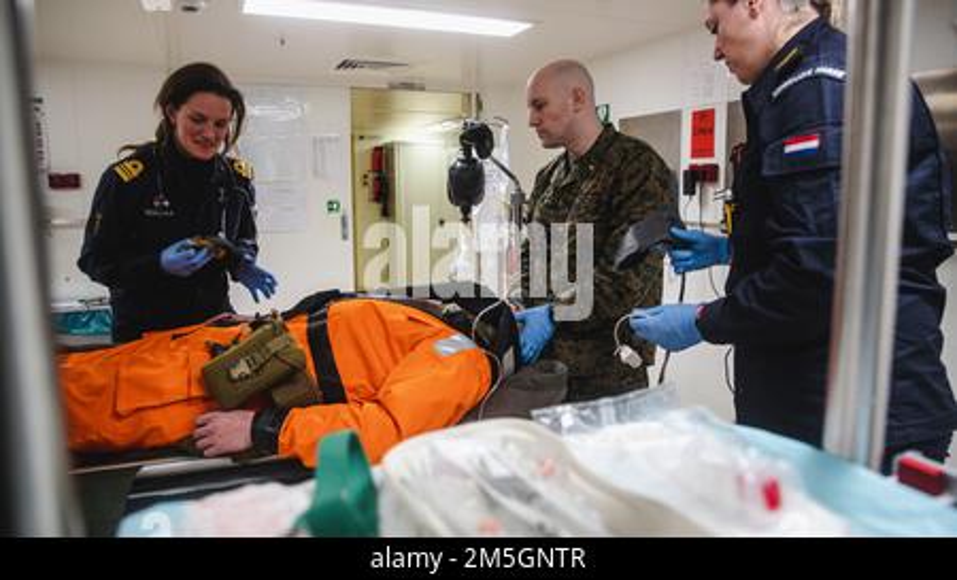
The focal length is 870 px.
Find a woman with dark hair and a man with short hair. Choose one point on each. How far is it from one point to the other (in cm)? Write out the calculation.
Woman with dark hair: at (177, 213), depth ≈ 254.2 cm
Man with short hair: at (602, 205), depth ≈ 236.8 cm
Gap across the image ≈ 122.3 cm
Depth gap = 254.2 - 236.8 = 17.4 cm
Total distance = sqrt(gap across the image^2 + depth gap^2) = sqrt(122.3^2 + 17.4^2) = 123.5 cm
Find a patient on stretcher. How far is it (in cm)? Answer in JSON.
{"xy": [311, 398], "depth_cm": 200.7}
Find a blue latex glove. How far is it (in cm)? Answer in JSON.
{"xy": [668, 326], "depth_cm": 189.1}
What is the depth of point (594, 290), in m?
2.313
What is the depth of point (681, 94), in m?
3.732
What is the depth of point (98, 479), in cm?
197.0
